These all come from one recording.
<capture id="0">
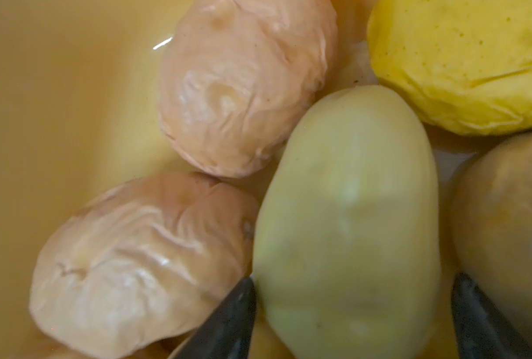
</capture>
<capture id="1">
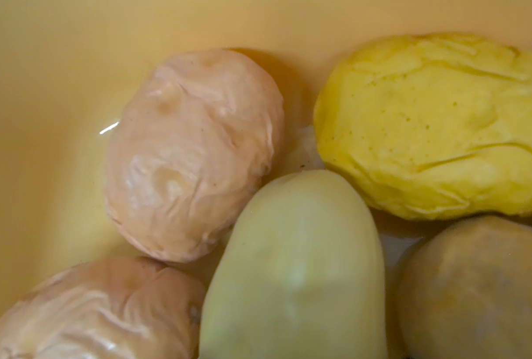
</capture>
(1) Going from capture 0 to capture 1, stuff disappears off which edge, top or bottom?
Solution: Bottom.
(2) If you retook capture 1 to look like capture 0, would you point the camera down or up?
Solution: Down.
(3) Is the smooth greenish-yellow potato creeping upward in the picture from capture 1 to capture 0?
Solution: Yes.
